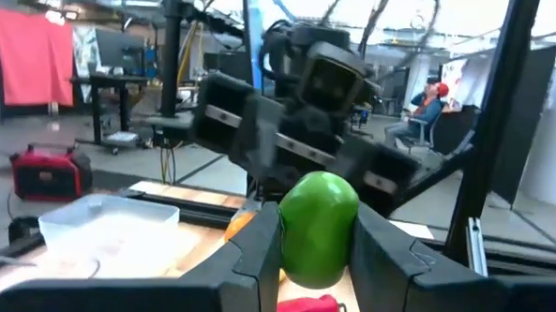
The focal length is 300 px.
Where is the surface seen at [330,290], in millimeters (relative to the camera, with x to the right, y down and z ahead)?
(82, 212, 468)

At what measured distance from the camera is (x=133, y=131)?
424.9cm

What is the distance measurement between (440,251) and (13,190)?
10.734 ft

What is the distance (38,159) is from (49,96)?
2.508 m

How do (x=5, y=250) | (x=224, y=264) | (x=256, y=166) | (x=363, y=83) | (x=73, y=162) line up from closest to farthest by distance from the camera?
(x=224, y=264) → (x=256, y=166) → (x=363, y=83) → (x=5, y=250) → (x=73, y=162)

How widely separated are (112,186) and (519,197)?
4.608m

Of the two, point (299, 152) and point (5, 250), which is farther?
point (5, 250)

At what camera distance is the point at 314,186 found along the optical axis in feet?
0.295

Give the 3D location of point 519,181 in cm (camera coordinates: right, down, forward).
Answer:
(267.8, 28.0, 325.2)

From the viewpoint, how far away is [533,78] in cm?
306.9

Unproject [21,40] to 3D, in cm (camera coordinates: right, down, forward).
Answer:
(-334.4, -150.0, 403.4)

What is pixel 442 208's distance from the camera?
2.933 meters

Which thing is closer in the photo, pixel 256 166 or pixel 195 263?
pixel 256 166

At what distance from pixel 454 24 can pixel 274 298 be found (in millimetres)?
4915

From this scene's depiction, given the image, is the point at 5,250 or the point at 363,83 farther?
the point at 5,250

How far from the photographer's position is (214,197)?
2.554 ft

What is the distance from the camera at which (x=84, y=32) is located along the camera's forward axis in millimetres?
3739

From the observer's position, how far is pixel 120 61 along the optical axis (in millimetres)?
3735

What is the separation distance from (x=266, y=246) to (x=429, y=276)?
0.115ft

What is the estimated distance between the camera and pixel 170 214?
0.565m

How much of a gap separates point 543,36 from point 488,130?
4155 mm

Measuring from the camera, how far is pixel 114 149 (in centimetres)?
394.6

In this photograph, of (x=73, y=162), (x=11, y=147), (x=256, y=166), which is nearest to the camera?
(x=256, y=166)
